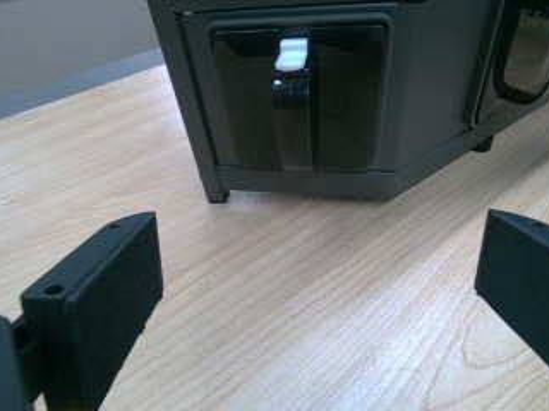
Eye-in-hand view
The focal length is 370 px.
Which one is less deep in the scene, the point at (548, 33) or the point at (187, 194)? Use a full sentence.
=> Depth-wise, of the point at (548, 33) and the point at (187, 194), the nearer is the point at (548, 33).
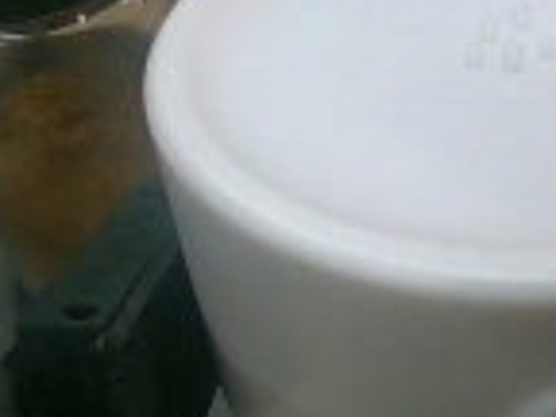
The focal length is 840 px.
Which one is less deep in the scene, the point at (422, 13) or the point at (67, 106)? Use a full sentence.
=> Depth-wise, of the point at (422, 13) and the point at (67, 106), the nearer is the point at (422, 13).
